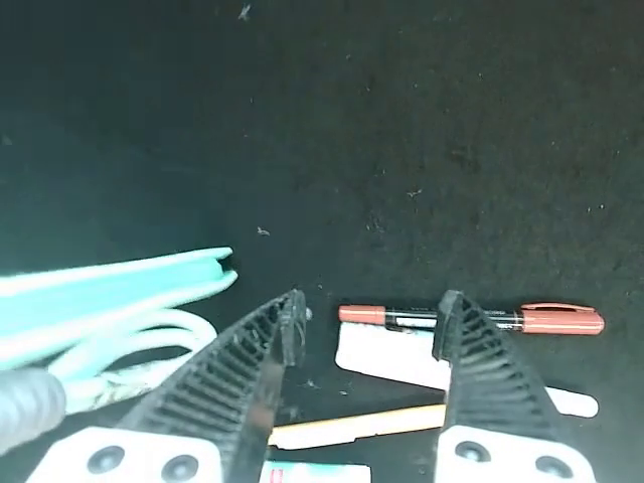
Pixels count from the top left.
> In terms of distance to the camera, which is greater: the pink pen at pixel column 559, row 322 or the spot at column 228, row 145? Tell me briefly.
It's the spot at column 228, row 145.
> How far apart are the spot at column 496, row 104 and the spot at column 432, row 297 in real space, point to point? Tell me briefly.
Just about 11.7 cm.
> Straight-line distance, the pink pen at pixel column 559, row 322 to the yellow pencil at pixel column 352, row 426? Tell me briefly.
About 13.2 cm, straight-line.
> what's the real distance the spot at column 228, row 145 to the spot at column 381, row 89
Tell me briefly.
Roughly 10.1 cm in a straight line.
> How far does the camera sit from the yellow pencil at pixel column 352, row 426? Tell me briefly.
I'd estimate 27.7 cm.
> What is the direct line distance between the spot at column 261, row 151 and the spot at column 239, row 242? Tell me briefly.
I get 5.9 cm.
